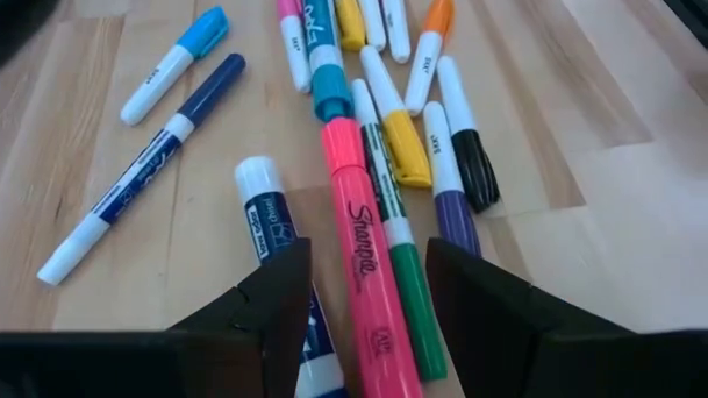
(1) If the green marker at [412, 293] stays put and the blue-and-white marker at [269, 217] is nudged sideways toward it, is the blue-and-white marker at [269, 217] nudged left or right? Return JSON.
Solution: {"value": "right"}
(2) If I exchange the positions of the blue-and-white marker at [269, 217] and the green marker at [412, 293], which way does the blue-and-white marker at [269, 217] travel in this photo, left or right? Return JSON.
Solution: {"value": "right"}
